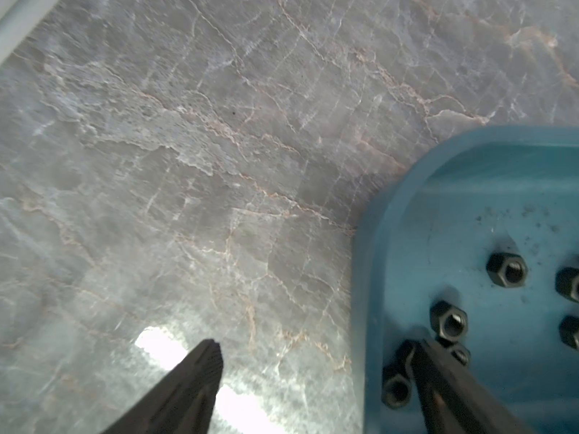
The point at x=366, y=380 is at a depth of 3.2 in.
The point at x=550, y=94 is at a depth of 5.5 in.
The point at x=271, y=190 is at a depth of 5.5 in.
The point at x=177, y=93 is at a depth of 5.4 in.
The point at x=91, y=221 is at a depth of 5.6 in.
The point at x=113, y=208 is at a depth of 5.5 in.
